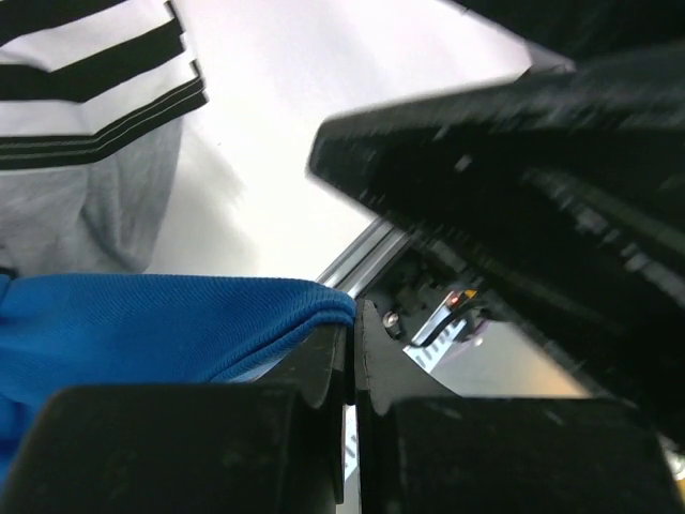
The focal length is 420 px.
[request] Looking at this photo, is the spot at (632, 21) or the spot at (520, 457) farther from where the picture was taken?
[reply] The spot at (632, 21).
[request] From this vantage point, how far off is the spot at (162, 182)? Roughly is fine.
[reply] ~11 inches.
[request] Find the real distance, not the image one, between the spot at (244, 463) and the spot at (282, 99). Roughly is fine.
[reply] ~13 inches.
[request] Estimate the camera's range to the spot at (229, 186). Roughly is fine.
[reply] ~12 inches.
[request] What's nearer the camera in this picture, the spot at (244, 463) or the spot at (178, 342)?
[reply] The spot at (244, 463).
